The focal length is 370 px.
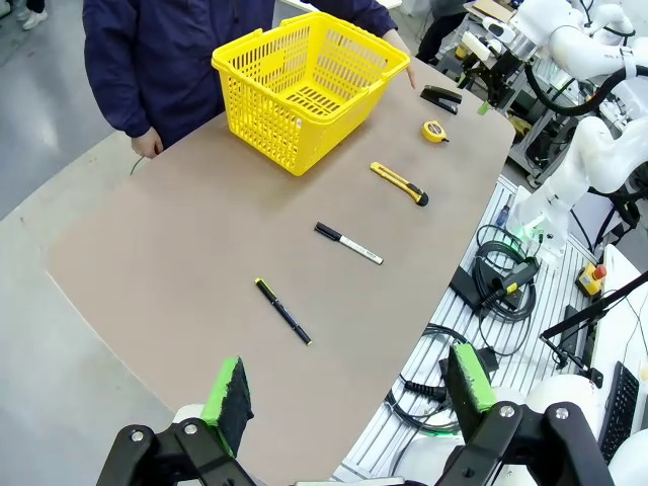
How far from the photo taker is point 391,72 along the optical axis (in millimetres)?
644

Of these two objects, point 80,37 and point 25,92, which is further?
point 80,37

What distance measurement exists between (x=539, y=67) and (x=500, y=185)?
1.488 m

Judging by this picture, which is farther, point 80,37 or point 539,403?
point 80,37

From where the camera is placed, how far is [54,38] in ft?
6.961

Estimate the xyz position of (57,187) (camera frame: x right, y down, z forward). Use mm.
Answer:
(-1341, -292, 1494)

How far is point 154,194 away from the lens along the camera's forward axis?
617 millimetres

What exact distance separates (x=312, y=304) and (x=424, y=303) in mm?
206

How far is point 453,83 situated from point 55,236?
1759 millimetres

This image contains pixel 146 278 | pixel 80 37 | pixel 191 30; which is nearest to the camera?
pixel 146 278

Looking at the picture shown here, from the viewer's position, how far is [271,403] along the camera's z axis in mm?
494

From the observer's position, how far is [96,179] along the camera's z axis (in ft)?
5.167

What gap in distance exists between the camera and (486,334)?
800 mm

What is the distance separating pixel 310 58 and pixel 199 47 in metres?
0.275

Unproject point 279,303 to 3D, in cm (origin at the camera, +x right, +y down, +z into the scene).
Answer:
(-6.7, 9.1, 56.8)

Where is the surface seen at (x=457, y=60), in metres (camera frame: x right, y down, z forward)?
(0.951, -1.309, 2.241)

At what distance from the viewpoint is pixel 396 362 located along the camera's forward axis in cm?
56.7

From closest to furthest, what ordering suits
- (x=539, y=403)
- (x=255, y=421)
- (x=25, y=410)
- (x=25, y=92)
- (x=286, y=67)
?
(x=539, y=403) → (x=255, y=421) → (x=286, y=67) → (x=25, y=410) → (x=25, y=92)

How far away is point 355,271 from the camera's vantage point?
0.637 meters

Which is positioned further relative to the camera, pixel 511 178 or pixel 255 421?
pixel 511 178

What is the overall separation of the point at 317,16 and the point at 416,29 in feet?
11.323

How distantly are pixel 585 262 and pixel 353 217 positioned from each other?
916 millimetres

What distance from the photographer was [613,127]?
1708mm
